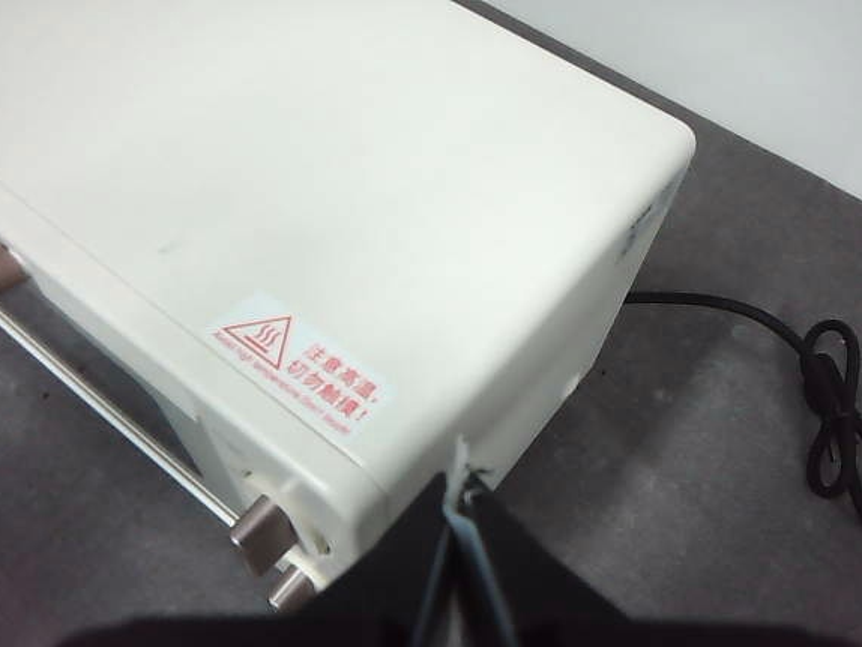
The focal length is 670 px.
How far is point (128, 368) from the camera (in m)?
0.220
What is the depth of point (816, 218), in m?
0.544
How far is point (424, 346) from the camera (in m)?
0.198
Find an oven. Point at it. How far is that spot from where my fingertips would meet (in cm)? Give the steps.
Where the fingertips would meet: pixel (457, 488), depth ≈ 13.4 cm
Oven: pixel (266, 182), depth ≈ 22.5 cm
Forward = object depth - fingertip depth = 22.5 - 13.4 = 9.1 cm
Right of the fingertips ≈ -6.3 cm
Down from the fingertips ≈ -8.4 cm
Distance = √(forward² + right² + down²) = √(9.1² + (-6.3)² + (-8.4)²) = 13.9 cm
